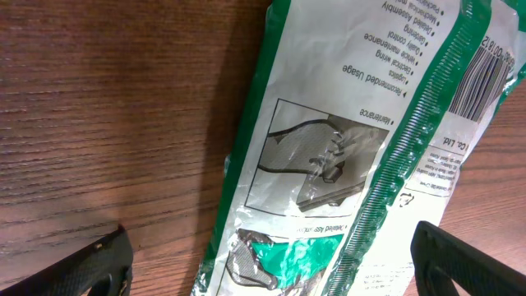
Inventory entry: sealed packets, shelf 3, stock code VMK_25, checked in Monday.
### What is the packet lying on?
Wood

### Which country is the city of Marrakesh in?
Morocco

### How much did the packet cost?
I can't tell the packet's price from the photo.

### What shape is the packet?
The packet looks roughly rectangular.

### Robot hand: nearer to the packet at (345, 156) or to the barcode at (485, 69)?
the packet

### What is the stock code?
The stock code is VMK_25.

